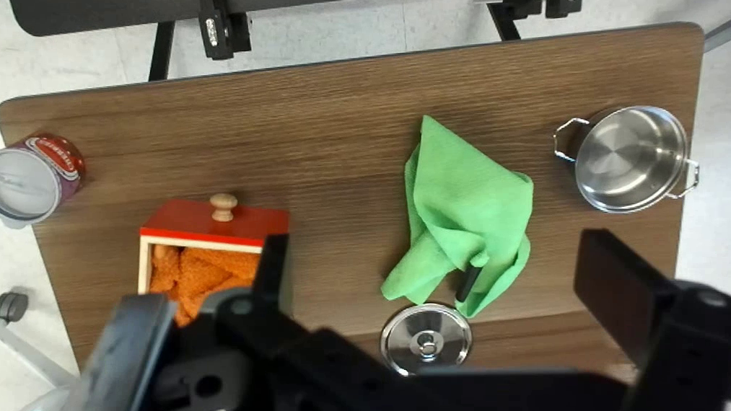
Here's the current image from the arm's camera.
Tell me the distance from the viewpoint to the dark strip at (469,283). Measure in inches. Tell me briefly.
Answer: Seen from the camera, the dark strip at (469,283) lies at a depth of 20.0 in.
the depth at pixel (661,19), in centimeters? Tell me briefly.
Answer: Looking through the camera, pixel (661,19) is about 112.3 cm away.
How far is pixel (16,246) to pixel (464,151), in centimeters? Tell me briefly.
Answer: The Euclidean distance from pixel (16,246) to pixel (464,151) measures 127.4 cm.
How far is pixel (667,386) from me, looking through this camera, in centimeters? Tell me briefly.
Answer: Measured from the camera, pixel (667,386) is 9.1 cm away.
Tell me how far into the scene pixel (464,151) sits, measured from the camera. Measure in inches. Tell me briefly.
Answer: From where the picture was taken, pixel (464,151) is about 17.6 in away.
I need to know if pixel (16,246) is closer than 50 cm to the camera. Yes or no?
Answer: No.
